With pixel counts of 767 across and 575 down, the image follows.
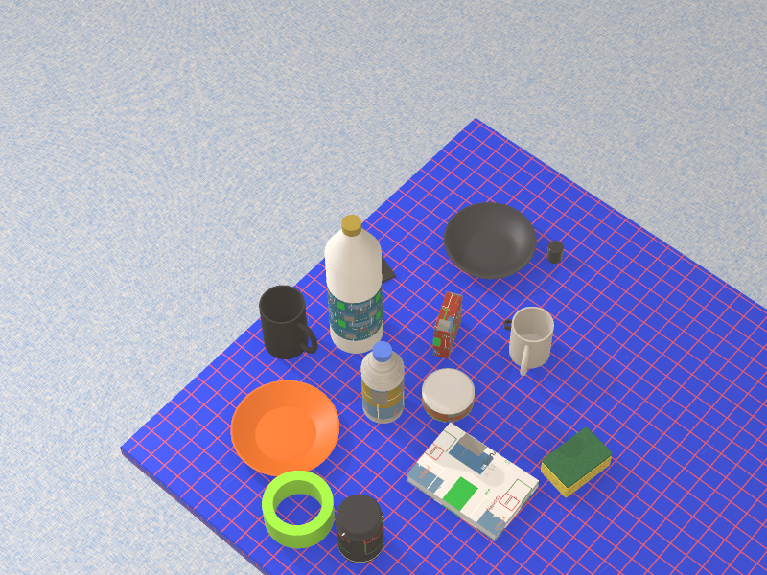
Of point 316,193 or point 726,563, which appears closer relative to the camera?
point 726,563

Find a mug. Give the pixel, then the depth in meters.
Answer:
[530,337], 2.668 meters

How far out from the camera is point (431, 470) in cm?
251.8

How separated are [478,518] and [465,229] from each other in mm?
551

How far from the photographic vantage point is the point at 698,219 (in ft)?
12.440

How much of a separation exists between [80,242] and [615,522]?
1.736 meters

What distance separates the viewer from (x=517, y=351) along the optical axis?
2.613 meters

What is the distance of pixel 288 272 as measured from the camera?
372.2 centimetres

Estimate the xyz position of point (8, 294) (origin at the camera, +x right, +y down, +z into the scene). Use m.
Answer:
(-0.862, 0.017, 3.696)

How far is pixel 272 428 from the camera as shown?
101.56 inches

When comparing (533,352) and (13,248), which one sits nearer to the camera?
(533,352)

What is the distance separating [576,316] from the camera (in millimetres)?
2695

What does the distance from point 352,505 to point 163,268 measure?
1.464 m

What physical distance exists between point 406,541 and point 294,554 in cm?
17.2

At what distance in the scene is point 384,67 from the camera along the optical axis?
13.317 feet

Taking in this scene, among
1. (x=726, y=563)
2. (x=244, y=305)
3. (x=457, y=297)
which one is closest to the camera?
(x=726, y=563)

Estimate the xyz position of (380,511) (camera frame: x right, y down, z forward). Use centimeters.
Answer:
(-0.5, 33.2, 238.7)

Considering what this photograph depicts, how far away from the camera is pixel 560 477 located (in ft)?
8.158
